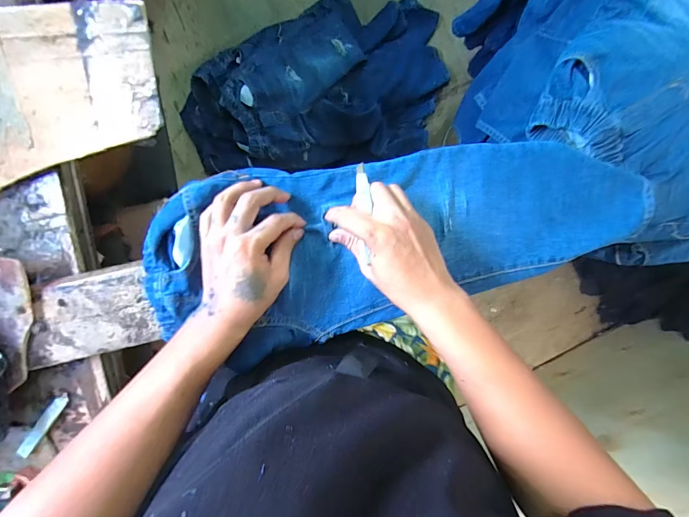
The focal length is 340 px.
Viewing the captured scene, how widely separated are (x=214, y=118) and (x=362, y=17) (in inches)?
26.42

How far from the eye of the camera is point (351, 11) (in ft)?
3.936

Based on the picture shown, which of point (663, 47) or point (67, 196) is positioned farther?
point (663, 47)

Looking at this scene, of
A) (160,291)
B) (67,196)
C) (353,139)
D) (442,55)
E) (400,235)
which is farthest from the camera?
(442,55)

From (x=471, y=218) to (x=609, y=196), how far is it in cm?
17.9

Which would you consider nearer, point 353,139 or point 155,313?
point 155,313

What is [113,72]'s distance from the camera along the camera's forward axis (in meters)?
0.385

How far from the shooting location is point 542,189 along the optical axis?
41.6 cm

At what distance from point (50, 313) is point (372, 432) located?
1.293ft

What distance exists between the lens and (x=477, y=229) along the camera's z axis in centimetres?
42.0

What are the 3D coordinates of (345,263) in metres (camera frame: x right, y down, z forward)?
(0.001, 0.006, 0.408)

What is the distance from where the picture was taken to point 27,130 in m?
0.395

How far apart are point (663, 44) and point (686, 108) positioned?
115 mm

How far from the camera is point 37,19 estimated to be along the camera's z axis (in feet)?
1.251

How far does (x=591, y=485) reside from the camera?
27.3 cm

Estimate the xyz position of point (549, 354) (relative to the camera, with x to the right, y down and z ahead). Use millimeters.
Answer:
(863, 406, 1454)

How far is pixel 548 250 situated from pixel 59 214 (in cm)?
59.9

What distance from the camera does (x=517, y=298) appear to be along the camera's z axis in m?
1.398

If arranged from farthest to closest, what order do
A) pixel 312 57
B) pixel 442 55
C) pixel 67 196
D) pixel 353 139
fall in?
pixel 442 55 > pixel 353 139 > pixel 312 57 > pixel 67 196

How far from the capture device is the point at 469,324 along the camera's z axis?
0.336 meters

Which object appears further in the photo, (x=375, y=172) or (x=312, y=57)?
(x=312, y=57)

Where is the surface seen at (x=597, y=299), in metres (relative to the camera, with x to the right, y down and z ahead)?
(1.049, 0.170, 1.432)

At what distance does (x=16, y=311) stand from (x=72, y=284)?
0.206 ft
